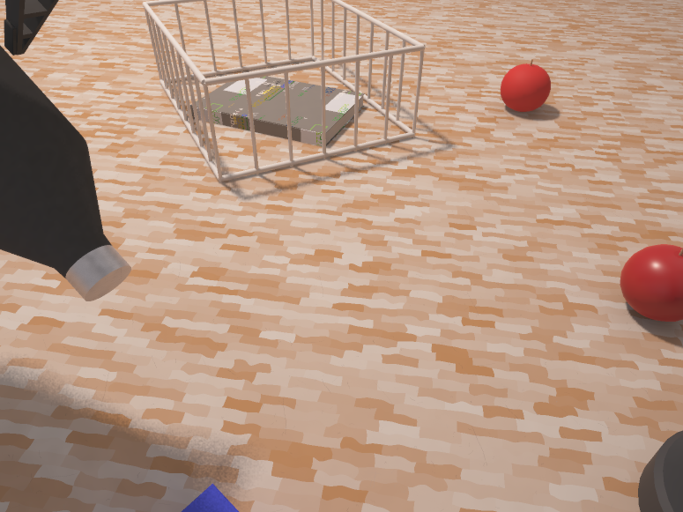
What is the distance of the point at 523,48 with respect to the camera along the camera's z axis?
1090 millimetres

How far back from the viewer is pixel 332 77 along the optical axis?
0.949 m

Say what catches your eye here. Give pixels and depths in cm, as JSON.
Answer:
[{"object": "book", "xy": [274, 108], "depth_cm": 78.8}]

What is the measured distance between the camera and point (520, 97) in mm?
800

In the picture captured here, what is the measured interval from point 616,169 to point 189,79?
588mm

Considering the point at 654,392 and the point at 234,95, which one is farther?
the point at 234,95

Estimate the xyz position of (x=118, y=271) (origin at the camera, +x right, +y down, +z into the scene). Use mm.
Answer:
(-125, 9, 285)

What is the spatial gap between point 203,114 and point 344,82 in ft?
1.149

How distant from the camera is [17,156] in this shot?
259 millimetres

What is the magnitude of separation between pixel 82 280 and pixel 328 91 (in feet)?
2.125

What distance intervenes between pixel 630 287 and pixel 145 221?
1.695 ft

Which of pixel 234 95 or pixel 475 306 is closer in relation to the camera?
pixel 475 306

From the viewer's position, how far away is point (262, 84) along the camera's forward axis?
33.99 inches

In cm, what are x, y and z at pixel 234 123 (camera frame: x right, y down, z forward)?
(-16.3, -20.2, 77.9)

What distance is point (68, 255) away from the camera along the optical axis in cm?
27.4

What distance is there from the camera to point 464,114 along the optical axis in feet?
2.727

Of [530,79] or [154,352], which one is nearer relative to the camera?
[154,352]

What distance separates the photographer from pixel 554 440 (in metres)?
0.385
